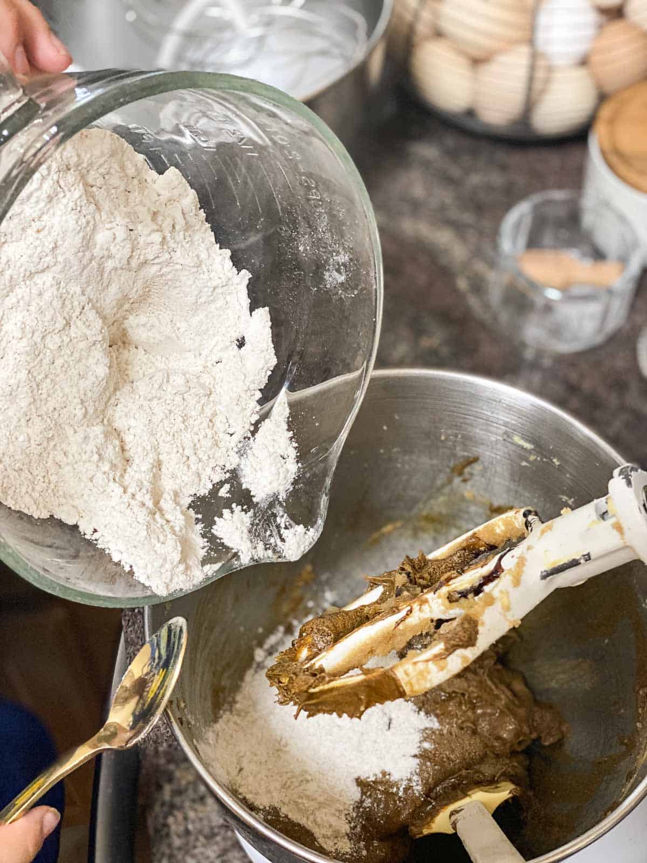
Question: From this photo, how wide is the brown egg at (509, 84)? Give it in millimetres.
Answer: 41 mm

